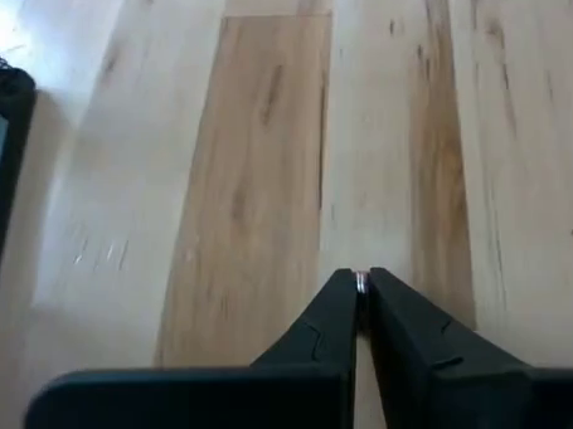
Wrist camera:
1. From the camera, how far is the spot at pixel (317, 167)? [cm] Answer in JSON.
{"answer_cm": 13.1}
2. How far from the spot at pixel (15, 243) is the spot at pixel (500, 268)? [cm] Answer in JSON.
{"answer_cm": 14.8}
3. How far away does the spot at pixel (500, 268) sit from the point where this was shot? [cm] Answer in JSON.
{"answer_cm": 10.9}
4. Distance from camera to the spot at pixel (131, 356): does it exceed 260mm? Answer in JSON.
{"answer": false}
